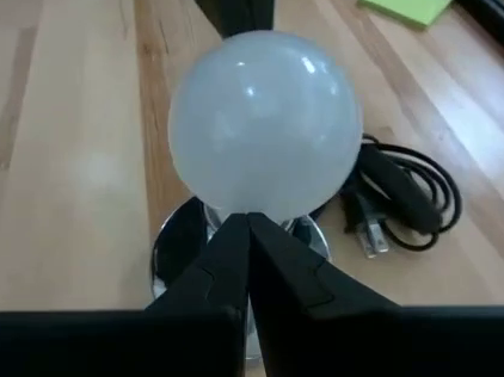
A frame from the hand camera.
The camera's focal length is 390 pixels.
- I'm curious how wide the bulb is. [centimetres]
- Roughly 5.5 centimetres.
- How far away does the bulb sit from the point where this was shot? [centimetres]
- The camera is 10.2 centimetres from the bulb.
